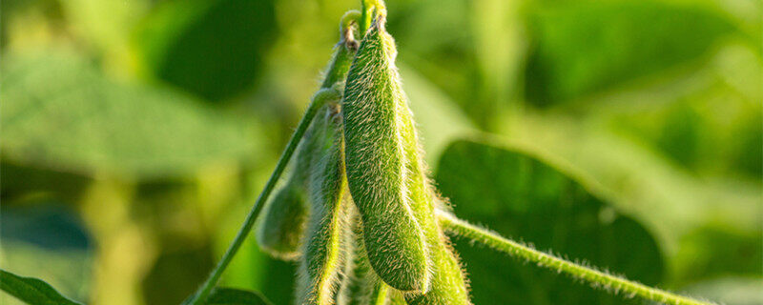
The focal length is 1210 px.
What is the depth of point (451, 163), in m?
0.280
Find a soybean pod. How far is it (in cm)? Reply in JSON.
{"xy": [383, 166], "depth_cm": 21.2}
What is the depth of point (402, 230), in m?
0.212
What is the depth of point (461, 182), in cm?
28.0
